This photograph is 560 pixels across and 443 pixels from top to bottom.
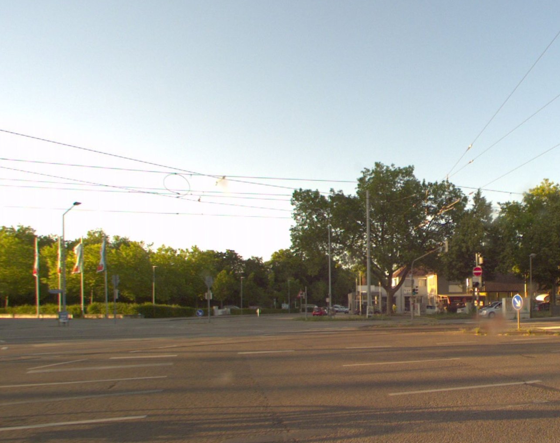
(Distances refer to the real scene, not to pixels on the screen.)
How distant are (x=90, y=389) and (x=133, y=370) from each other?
5.13 feet

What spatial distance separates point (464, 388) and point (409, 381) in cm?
94

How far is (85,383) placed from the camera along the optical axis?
24.7ft

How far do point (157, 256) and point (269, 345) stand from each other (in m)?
77.2

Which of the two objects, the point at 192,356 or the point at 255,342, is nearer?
the point at 192,356

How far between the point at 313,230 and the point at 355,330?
94.9 ft

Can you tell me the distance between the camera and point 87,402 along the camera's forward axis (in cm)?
611

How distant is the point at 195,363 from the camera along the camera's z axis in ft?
30.3

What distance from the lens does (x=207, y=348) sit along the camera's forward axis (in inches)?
459

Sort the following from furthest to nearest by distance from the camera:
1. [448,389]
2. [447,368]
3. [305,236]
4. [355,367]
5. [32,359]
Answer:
[305,236] > [32,359] > [355,367] > [447,368] > [448,389]

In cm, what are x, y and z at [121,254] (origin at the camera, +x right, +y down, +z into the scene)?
(-2486, 588, 7883)

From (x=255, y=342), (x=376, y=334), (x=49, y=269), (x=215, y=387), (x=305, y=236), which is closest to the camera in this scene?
(x=215, y=387)

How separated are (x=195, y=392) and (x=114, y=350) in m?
6.20

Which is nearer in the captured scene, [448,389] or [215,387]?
[448,389]

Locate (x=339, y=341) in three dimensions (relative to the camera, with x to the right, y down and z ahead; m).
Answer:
(1.75, 3.47, 12.27)

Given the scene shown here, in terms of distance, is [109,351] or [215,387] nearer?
[215,387]

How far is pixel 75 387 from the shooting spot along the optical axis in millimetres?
7303

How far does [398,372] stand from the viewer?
7.03m

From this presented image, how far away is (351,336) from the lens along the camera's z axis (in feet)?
44.8

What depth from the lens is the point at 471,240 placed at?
118ft

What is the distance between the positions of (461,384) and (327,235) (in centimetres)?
3969

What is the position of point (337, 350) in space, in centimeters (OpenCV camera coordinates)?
(143, 319, 1045)

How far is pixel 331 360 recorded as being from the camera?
8718 mm
